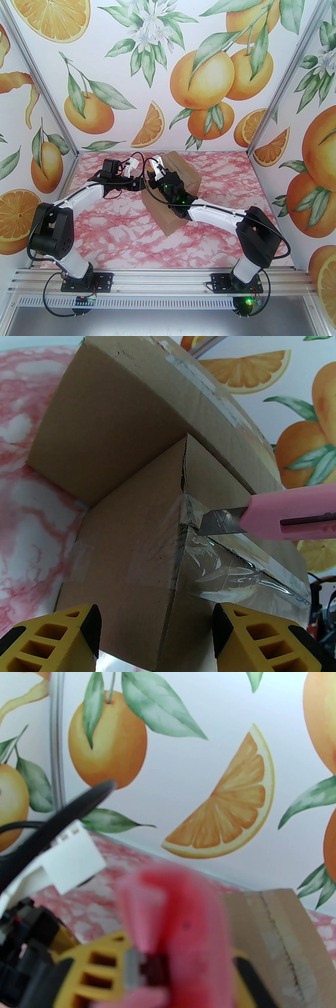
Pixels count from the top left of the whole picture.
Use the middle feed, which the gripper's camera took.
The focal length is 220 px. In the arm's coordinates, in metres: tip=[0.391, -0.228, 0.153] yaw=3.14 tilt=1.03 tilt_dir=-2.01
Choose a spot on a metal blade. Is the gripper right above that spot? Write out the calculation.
Metal blade: at (220, 523)
Where the gripper would land: (144, 607)
Error right in the image: about 0.019 m
Error up in the image: about 0.034 m
Image right, in the arm's axes = (cos(yaw), sin(yaw)) = (cos(3.14), sin(3.14)) = (-1.000, 0.002)
Image up, in the arm's axes = (-sin(yaw), cos(yaw)) = (-0.002, -1.000)
Move = error right * image right + error up * image up = 0.019 * (-1.000, 0.002) + 0.034 * (-0.002, -1.000) = (-0.019, -0.034) m
Goal = tip + move = (0.391, -0.228) + (-0.019, -0.034) = (0.372, -0.262) m
Distance to move = sqrt((-0.019)^2 + (-0.034)^2) = 0.039 m
Lined up (within 0.02 m)? 0.039 >= 0.02, so no
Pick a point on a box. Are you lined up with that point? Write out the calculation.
Box: at (121, 444)
Where the gripper would land: (144, 607)
Error right in the image: about 0.001 m
Error up in the image: about 0.111 m
Image right, in the arm's axes = (cos(yaw), sin(yaw)) = (cos(3.14), sin(3.14)) = (-1.000, 0.002)
Image up, in the arm's axes = (-sin(yaw), cos(yaw)) = (-0.002, -1.000)
Move = error right * image right + error up * image up = 0.001 * (-1.000, 0.002) + 0.111 * (-0.002, -1.000) = (-0.001, -0.111) m
Goal = tip + move = (0.391, -0.228) + (-0.001, -0.111) = (0.390, -0.339) m
Distance to move = sqrt((-0.001)^2 + (-0.111)^2) = 0.111 m
Lined up (within 0.02 m)? 0.111 >= 0.02, so no
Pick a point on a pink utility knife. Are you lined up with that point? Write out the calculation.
Pink utility knife: at (305, 513)
Where the gripper would land: (144, 607)
Error right in the image: about 0.014 m
Error up in the image: about 0.024 m
Image right, in the arm's axes = (cos(yaw), sin(yaw)) = (cos(3.14), sin(3.14)) = (-1.000, 0.002)
Image up, in the arm's axes = (-sin(yaw), cos(yaw)) = (-0.002, -1.000)
Move = error right * image right + error up * image up = 0.014 * (-1.000, 0.002) + 0.024 * (-0.002, -1.000) = (-0.014, -0.024) m
Goal = tip + move = (0.391, -0.228) + (-0.014, -0.024) = (0.377, -0.252) m
Distance to move = sqrt((-0.014)^2 + (-0.024)^2) = 0.028 m
Lined up (within 0.02 m)? 0.028 >= 0.02, so no
